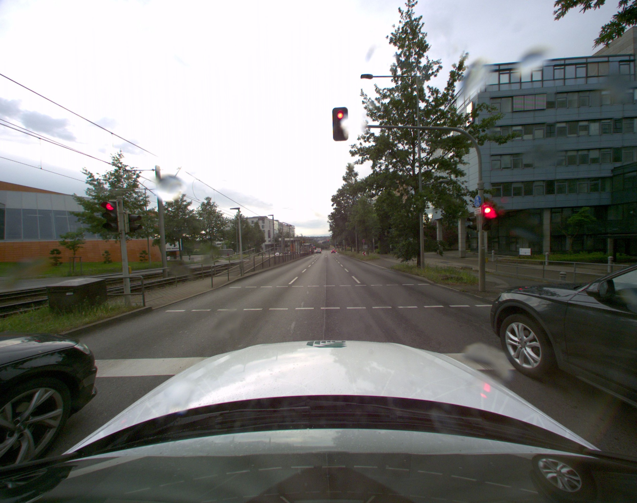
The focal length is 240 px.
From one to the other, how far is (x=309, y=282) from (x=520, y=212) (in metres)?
38.3

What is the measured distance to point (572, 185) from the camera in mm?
30618

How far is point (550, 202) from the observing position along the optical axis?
28.9 metres

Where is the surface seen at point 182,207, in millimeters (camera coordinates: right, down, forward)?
(-24341, -7342, 41325)

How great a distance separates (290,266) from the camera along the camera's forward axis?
2387cm

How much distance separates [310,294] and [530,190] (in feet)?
123

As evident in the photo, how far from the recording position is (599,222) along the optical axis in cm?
2918

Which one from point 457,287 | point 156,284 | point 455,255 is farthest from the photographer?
point 455,255

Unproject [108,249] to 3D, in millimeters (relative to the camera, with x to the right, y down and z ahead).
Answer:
(-36852, -139, 40874)

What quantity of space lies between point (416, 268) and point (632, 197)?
103ft

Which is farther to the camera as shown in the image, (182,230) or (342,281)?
(182,230)

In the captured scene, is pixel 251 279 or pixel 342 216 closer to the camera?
pixel 251 279

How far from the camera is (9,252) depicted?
108 feet

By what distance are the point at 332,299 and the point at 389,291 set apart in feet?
7.68

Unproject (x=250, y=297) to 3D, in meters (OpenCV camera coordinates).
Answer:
(-2.49, 1.60, 8.16)

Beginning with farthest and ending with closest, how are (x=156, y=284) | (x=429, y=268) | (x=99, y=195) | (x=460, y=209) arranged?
(x=99, y=195)
(x=429, y=268)
(x=460, y=209)
(x=156, y=284)

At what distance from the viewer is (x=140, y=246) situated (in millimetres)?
46378

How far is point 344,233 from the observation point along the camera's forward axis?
49745mm

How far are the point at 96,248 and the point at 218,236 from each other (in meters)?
19.1

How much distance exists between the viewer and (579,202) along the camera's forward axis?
2870 cm

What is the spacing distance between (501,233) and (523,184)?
8.23 m

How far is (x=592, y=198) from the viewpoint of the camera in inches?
1127

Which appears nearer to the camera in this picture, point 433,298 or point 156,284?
point 433,298
